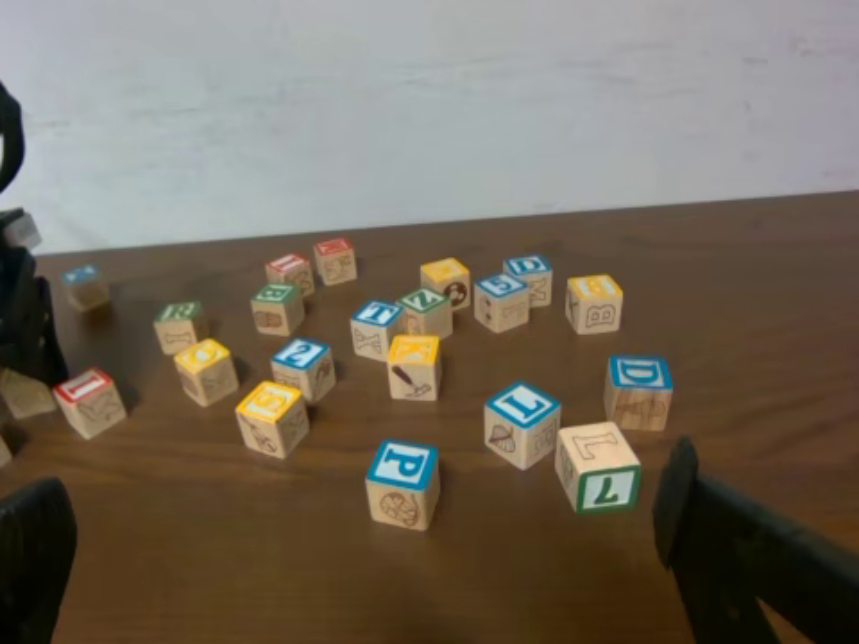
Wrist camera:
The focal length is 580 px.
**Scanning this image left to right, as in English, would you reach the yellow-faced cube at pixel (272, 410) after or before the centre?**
before

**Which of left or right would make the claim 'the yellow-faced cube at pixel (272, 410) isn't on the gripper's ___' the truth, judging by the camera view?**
right

